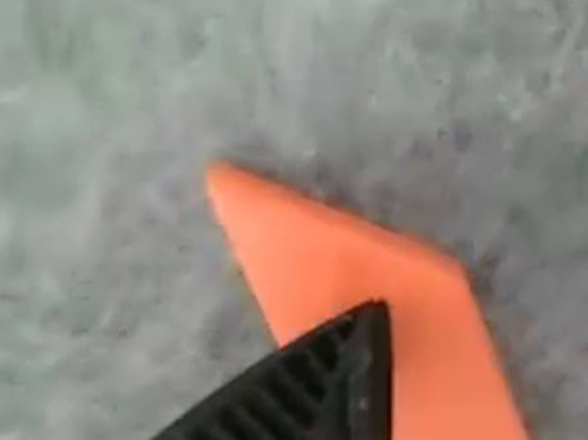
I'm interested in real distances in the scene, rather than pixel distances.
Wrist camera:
How long would a straight line from the spot at pixel [498, 254] to the spot at pixel [229, 58] be? Reply in plain English.
Just about 4.4 centimetres.

Report the depth value at the spot at pixel [567, 195]. Reply in plain English.
It's roughly 12.4 centimetres from the lens.

Estimate depth: the spot at pixel [104, 231]. Reply in plain English.
13.0 centimetres.

How far off is the spot at pixel [567, 195] from the spot at pixel [113, 199]? Reply in plain English.
5.9 centimetres or so.

